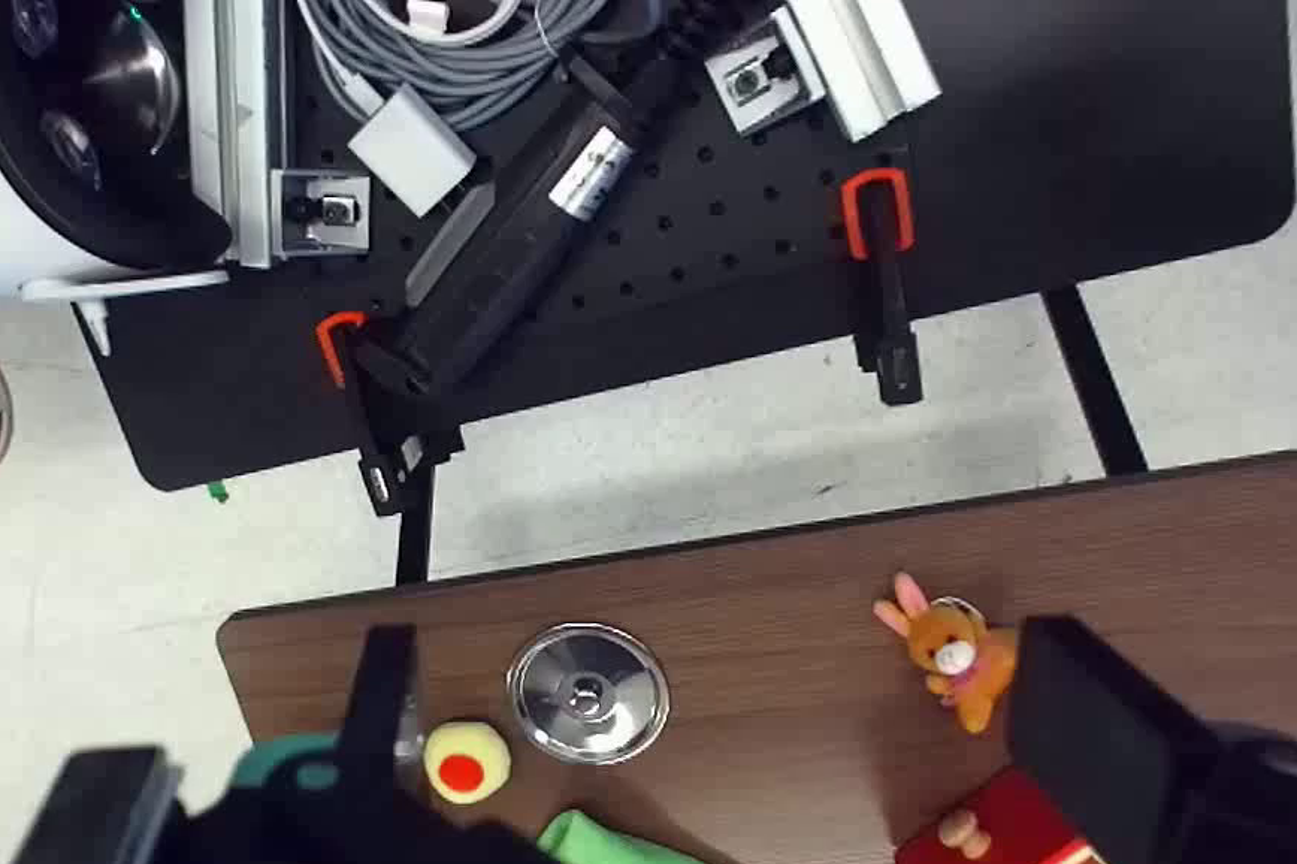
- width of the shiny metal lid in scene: 9.7 cm.
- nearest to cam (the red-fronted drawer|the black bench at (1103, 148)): The black bench.
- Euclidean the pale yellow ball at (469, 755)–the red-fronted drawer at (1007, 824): 30.5 cm.
